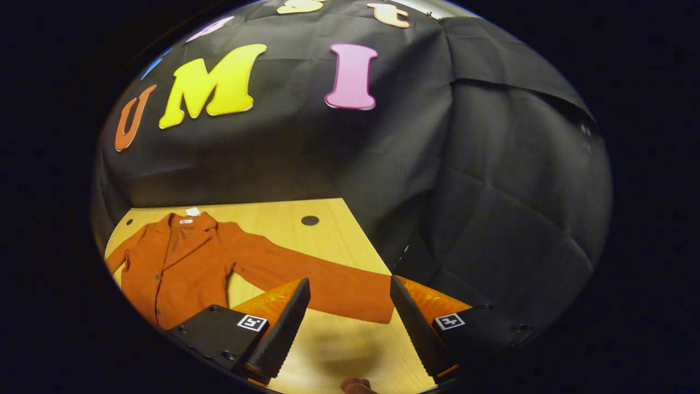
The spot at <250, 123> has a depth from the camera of 41.1 centimeters.
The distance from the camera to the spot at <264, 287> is 25.9 centimeters.
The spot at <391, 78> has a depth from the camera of 47.9 centimeters.
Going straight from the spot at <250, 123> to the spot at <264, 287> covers 48.6 centimeters.
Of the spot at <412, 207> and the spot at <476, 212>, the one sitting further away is the spot at <412, 207>.
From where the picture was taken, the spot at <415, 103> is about 55.0 centimeters away.
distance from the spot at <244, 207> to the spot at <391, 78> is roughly 74.6 centimeters
